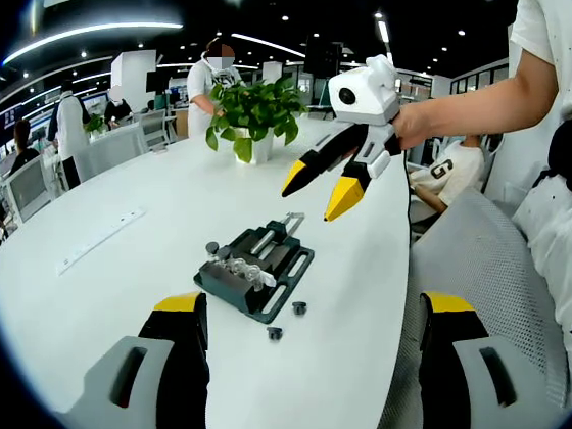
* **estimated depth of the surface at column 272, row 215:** 46.5 cm
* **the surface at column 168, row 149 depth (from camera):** 99.1 cm
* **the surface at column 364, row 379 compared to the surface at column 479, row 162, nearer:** The surface at column 364, row 379
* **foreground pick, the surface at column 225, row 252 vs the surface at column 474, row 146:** The surface at column 225, row 252
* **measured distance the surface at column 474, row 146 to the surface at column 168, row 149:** 152.3 cm
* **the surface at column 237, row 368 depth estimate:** 19.3 cm
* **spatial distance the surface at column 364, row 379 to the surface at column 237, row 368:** 13.9 cm
